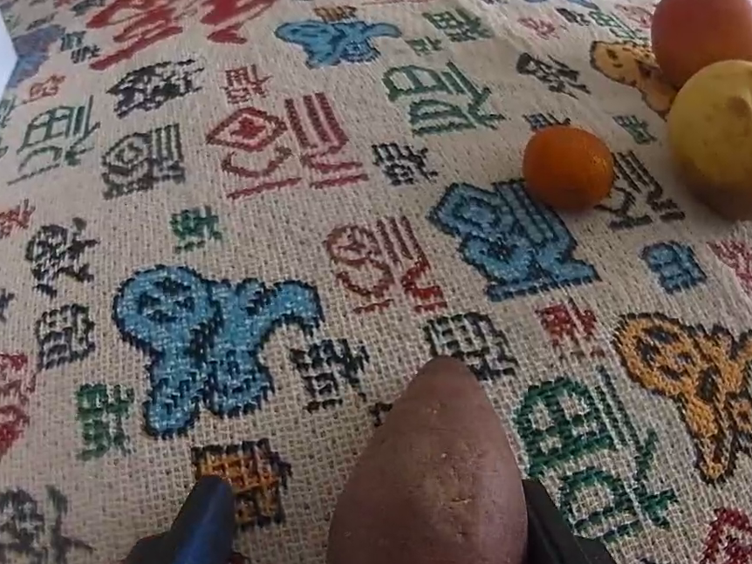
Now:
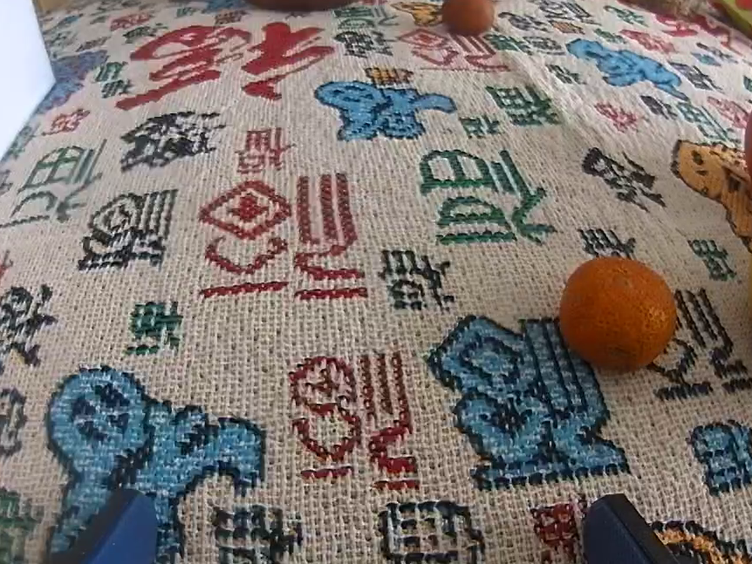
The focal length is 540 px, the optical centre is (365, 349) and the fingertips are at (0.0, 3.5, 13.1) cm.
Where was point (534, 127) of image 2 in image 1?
[470, 42]
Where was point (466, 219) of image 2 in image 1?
[431, 116]
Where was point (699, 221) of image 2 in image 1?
[620, 102]
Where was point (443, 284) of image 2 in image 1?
[426, 164]
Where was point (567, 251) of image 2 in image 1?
[517, 132]
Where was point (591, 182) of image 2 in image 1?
[526, 80]
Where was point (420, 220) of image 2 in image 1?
[395, 121]
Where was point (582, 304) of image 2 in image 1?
[539, 158]
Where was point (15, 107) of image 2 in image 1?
out of view
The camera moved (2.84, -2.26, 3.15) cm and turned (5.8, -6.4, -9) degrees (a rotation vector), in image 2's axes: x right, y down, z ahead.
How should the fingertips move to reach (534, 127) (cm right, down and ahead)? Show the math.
In image 1: (470, 42)
Lens distortion: too large to triangulate
Depth ≈ 20.9 cm
Right of the camera ≈ 7.2 cm
Down from the camera ≈ -9.5 cm
Offset = (right, down, depth) - fingertips = (7.2, -9.5, 20.9) - (0.0, 3.5, 13.1) = (7.2, -13.0, 7.8) cm
Is that point where the fingertips would close? no
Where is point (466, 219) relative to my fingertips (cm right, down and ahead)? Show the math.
In image 1: (431, 116)
Lens distortion: too large to triangulate
Depth ≈ 17.1 cm
Right of the camera ≈ 3.3 cm
Down from the camera ≈ -4.3 cm
Offset = (right, down, depth) - fingertips = (3.3, -4.3, 17.1) - (0.0, 3.5, 13.1) = (3.3, -7.8, 4.0) cm
Is that point where the fingertips would close? no
